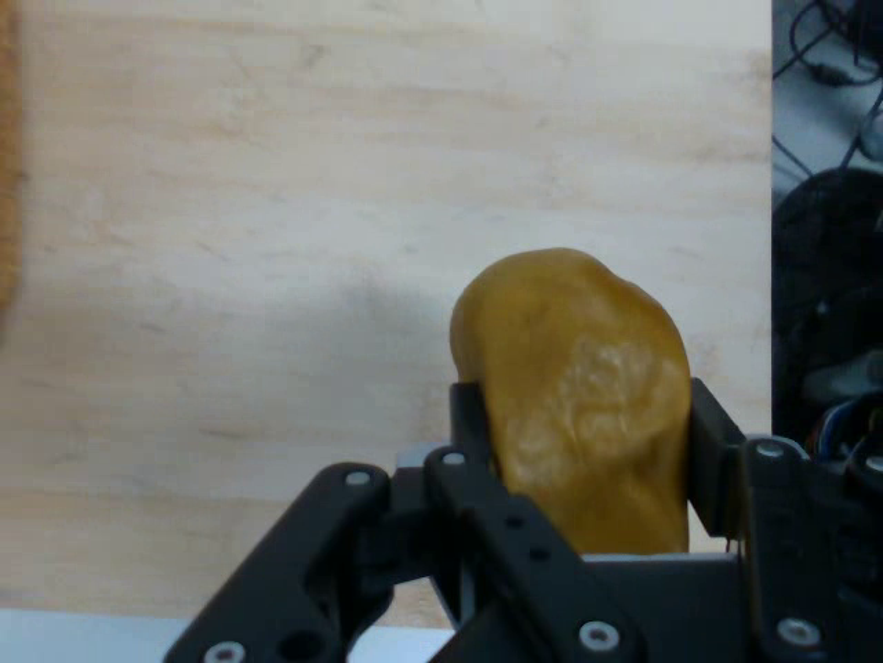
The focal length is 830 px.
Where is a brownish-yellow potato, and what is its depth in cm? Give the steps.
Position in the image: (574, 355)
Edge pixels: (486, 401), (689, 401)
Span in the image = 689 - 486 = 203 px
Actual span ≈ 4.3 cm
Depth = focal length * actual span / span in the image = 830 * 4.3 / 203 = 17.6 cm
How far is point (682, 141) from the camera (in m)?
0.348
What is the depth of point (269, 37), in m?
0.348
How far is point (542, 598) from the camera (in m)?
0.102
